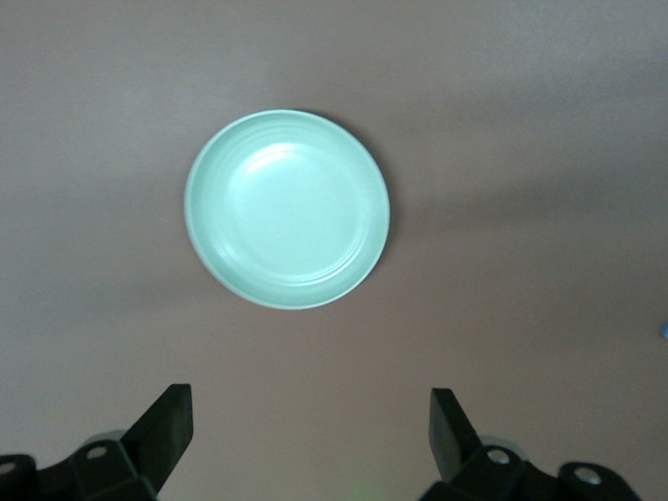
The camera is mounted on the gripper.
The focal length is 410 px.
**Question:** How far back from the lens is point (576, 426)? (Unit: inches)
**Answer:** 19.5 in

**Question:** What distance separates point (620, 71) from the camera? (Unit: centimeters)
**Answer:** 36.0 cm

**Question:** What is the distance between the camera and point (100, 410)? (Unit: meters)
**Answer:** 0.526 m

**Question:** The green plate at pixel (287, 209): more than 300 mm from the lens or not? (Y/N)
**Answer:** Y

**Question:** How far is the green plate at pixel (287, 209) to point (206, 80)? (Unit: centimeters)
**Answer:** 14.3 cm

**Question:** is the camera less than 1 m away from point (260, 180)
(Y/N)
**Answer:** Y

